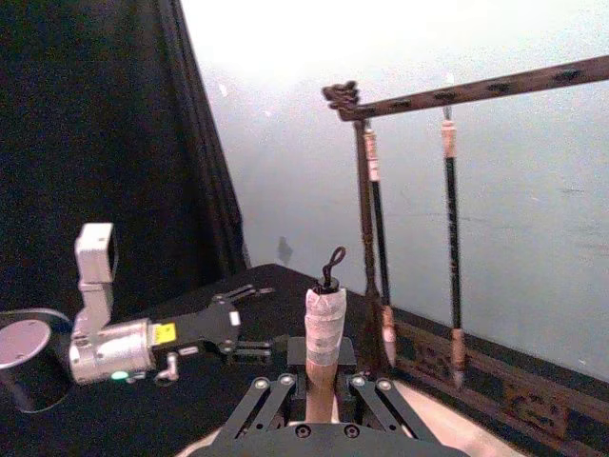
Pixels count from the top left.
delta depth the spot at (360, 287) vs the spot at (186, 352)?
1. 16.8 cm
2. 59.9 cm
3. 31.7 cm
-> 3
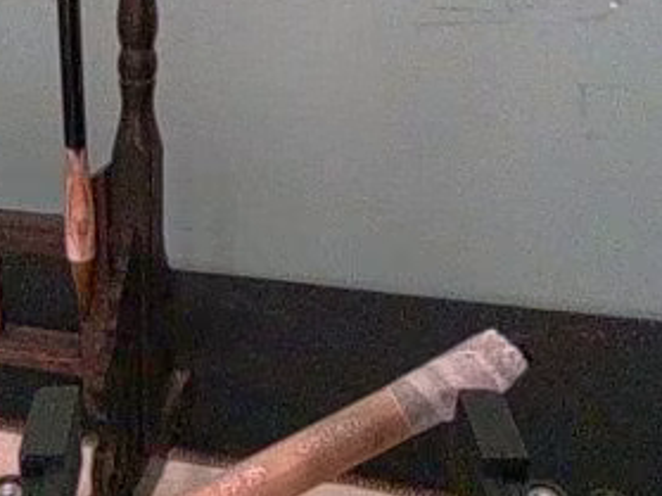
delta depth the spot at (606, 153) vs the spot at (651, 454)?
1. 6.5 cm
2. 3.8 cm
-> 1
